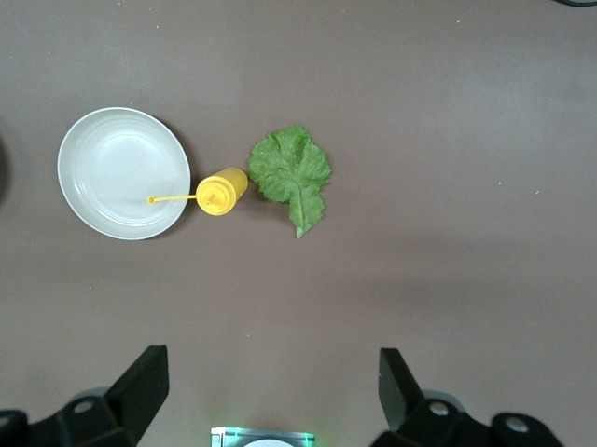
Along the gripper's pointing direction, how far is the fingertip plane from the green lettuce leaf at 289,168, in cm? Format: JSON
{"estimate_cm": 40.1}
